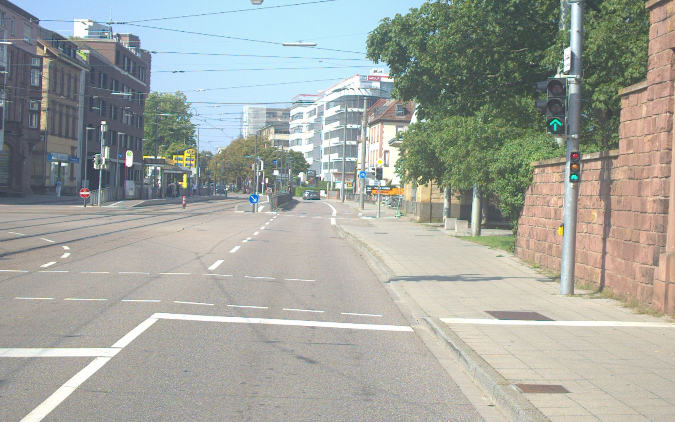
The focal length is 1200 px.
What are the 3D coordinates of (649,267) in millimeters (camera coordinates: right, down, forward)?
(4131, 789, 15854)

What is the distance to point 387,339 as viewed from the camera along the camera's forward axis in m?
12.6

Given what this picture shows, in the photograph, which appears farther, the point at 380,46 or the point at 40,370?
the point at 380,46

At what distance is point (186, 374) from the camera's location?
31.5ft

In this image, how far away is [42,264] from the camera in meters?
21.5

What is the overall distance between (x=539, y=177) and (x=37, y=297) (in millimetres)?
11886

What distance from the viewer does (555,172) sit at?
900 inches

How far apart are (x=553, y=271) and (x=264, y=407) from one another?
14.9 metres

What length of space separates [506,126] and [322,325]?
28.5 metres

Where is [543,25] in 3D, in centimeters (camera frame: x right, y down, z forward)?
(498, -431, 2883)

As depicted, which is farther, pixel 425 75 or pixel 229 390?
pixel 425 75

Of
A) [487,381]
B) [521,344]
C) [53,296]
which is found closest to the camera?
[487,381]

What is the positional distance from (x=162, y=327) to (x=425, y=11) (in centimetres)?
1833

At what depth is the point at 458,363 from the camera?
1083 centimetres

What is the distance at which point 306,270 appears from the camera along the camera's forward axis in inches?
879

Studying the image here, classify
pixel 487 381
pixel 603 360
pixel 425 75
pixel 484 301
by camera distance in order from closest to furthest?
pixel 487 381
pixel 603 360
pixel 484 301
pixel 425 75

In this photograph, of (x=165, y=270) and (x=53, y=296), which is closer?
(x=53, y=296)

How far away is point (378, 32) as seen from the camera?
30.6 meters

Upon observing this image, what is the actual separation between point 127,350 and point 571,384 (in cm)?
399

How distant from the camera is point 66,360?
10.1 metres

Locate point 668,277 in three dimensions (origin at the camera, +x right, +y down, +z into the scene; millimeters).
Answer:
(4093, 869, 14789)

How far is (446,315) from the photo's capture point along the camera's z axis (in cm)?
1491

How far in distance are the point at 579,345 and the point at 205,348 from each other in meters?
3.55
